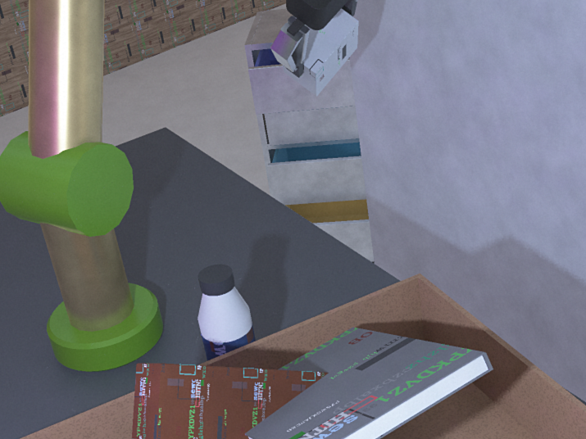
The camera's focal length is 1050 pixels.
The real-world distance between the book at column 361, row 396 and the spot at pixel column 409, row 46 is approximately 34.6 inches.
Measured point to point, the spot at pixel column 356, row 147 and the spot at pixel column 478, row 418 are 69.0 inches apart.
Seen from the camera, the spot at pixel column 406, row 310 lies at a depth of 38.6 inches.
